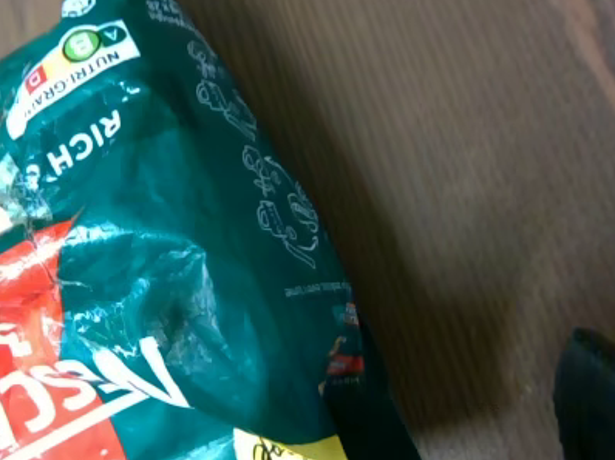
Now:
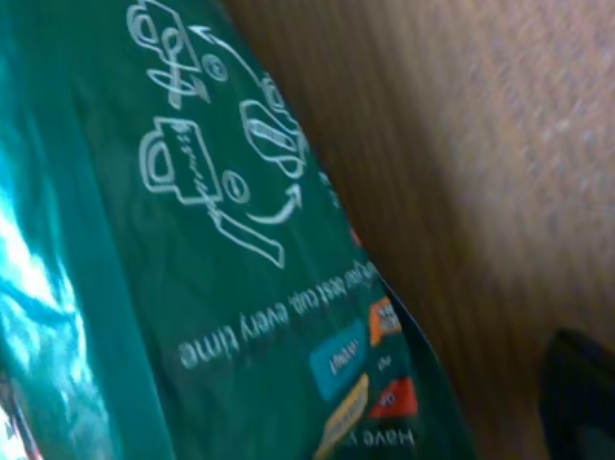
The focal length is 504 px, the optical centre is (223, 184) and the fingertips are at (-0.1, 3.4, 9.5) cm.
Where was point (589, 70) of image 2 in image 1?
[463, 159]
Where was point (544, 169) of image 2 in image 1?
[444, 212]
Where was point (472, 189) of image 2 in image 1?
[406, 223]
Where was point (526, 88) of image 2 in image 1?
[432, 169]
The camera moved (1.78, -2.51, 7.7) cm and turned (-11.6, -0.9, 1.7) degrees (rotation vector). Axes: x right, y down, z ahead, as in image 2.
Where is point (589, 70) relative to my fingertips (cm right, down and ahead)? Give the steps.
Match in image 1: (463, 159)
Lens distortion: small
With the camera's turn undone = (463, 159) rotated by (11.6, 0.9, -1.7) degrees = (478, 46)
Parallax in x = 478 - 589 = -111 px
Pixels from centre = 478 - 223 = 255 px
Depth = (focal length * move right - pixels from centre * move ahead) / parallax = (504 * 1.78 - 255 * 7.7) / (-111) = (897.12 - 1963.5) / (-111) = -1066.38 / (-111) = 9.6 cm
Right of the camera = (x - centre x) * depth / focal length = (589 - 223) * 9.6 / 504 = 7.0 cm
Down from the camera = (y - centre y) * depth / focal length = (70 - 184) * 9.6 / 504 = -2.2 cm
From the fingertips = (right, down, depth) - fingertips = (7.0, -2.2, 9.6) - (-0.1, 3.4, 9.5) = (7.1, -5.6, 0.1) cm
Would the fingertips close on that exact spot? no
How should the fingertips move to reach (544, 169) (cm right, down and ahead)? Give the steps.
Match in image 1: (444, 212)
Lens distortion: small
With the camera's turn undone = (444, 212) rotated by (11.6, 0.9, -1.7) degrees = (455, 102)
Parallax in x = 455 - 544 = -89 px
Pixels from centre = 455 - 223 = 232 px
Depth = (focal length * move right - pixels from centre * move ahead) / parallax = (504 * 1.78 - 232 * 7.7) / (-89) = (897.12 - 1786.4) / (-89) = -889.28 / (-89) = 10.0 cm
Right of the camera = (x - centre x) * depth / focal length = (544 - 223) * 10.0 / 504 = 6.4 cm
Down from the camera = (y - centre y) * depth / focal length = (169 - 184) * 10.0 / 504 = -0.3 cm
From the fingertips = (right, down, depth) - fingertips = (6.4, -0.3, 10.0) - (-0.1, 3.4, 9.5) = (6.5, -3.7, 0.5) cm
Would the fingertips close on that exact spot? no
